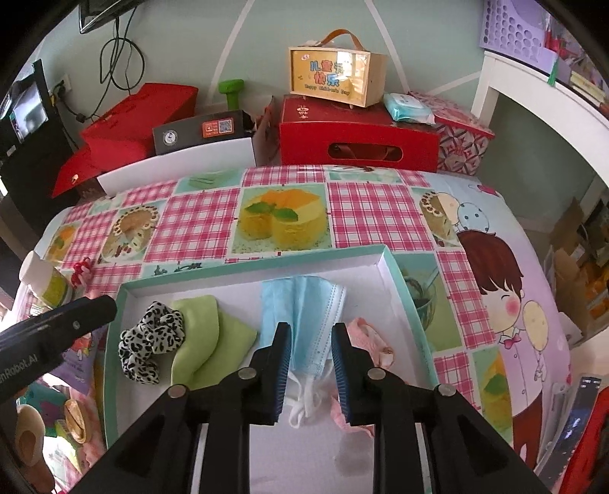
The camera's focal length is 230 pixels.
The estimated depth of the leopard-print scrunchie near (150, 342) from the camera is 6 in.
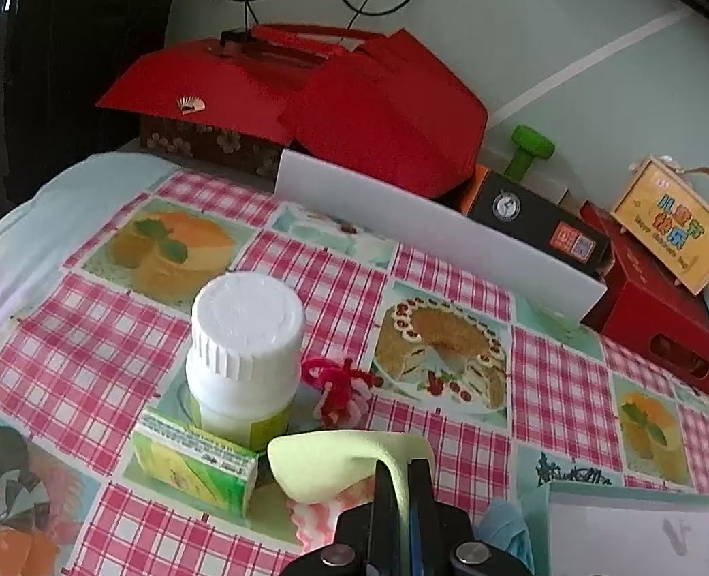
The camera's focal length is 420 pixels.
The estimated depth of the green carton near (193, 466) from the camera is 7 in.
